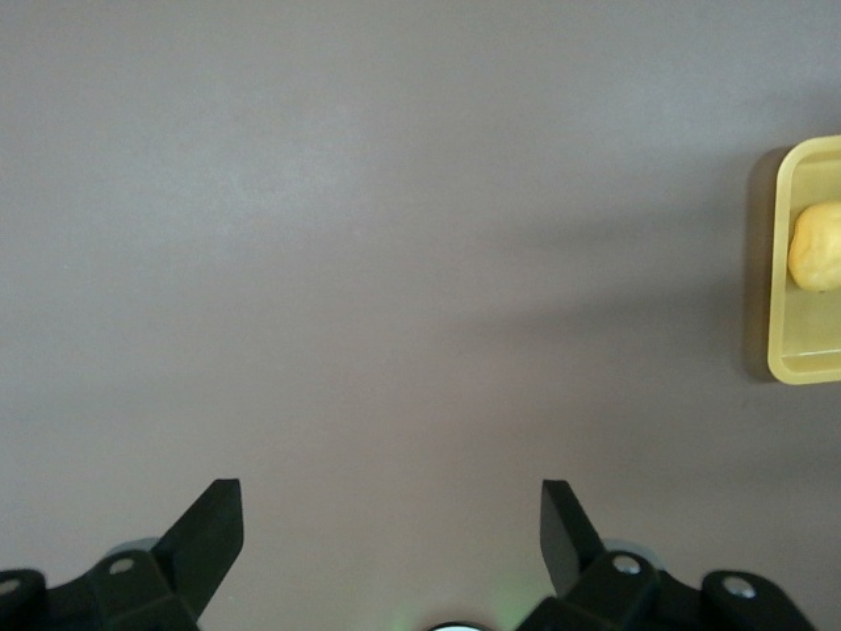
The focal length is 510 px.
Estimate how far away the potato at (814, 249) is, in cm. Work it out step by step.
Physical size ≈ 9.0 cm
Edges: (814, 205), (814, 291)
Apparent size = 291 − 205 = 86 px
Depth = focal length × physical size / apparent size = 510 × 9.0 / 86 = 53.4 cm
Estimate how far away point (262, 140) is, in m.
0.524
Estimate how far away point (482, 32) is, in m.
0.504
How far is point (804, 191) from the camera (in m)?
0.538
